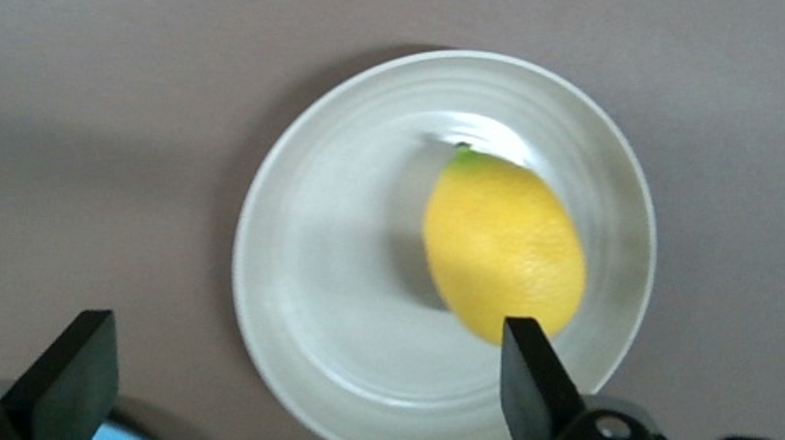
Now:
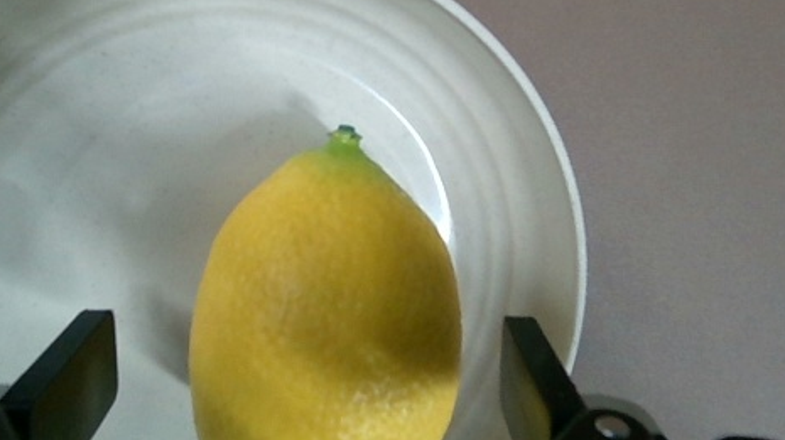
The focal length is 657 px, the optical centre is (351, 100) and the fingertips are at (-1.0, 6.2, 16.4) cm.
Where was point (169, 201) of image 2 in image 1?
[387, 220]
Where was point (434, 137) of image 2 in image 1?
[511, 117]
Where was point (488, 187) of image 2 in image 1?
[555, 130]
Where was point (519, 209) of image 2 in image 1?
[577, 132]
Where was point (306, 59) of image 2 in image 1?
[423, 114]
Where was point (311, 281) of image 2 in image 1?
[480, 228]
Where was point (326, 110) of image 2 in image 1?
[445, 133]
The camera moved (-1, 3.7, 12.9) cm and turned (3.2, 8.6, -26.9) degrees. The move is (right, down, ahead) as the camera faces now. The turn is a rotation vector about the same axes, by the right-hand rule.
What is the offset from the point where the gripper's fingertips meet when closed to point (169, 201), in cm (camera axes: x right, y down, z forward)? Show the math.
In image 1: (387, 220)
Lens distortion: small
Without the rotation = (387, 220) rotated by (-3.2, -8.6, 26.9) degrees = (223, 239)
Disparity in x = 223 - 169 = 54 px
Pixels from centre = 223 - 351 = -128 px
Depth = (focal length * move right - pixels from centre * move ahead) / disparity = (657 * (-1) - (-128) * 12.9) / 54 = (-657 - (-1651.2)) / 54 = 994.2 / 54 = 18.4 cm
Right of the camera = (x - centre x) * depth / focal length = (169 - 351) * 18.4 / 657 = -5.1 cm
Down from the camera = (y - centre y) * depth / focal length = (201 - 100) * 18.4 / 657 = 2.8 cm
From the fingertips = (right, down, depth) - fingertips = (-5.1, 2.8, 18.4) - (-1.0, 6.2, 16.4) = (-4.1, -3.4, 2.0) cm
Between the fingers? no
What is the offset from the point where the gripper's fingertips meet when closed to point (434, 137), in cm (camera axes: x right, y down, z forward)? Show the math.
In image 1: (511, 117)
Lens distortion: small
Without the rotation = (511, 117) rotated by (-3.2, -8.6, 26.9) degrees = (381, 199)
Disparity in y = 199 - 137 = 62 px
Pixels from centre = 199 - 100 = 99 px
Depth = (focal length * move down - pixels from centre * move ahead) / disparity = (657 * 3.7 - 99 * 12.9) / 62 = (2430.9 - 1277.1) / 62 = 1153.8 / 62 = 18.6 cm
Right of the camera = (x - centre x) * depth / focal length = (434 - 351) * 18.6 / 657 = 2.3 cm
Down from the camera = (y - centre y) * depth / focal length = (137 - 100) * 18.6 / 657 = 1.0 cm
From the fingertips = (right, down, depth) - fingertips = (2.3, 1.0, 18.6) - (-1.0, 6.2, 16.4) = (3.3, -5.2, 2.2) cm
Between the fingers? no
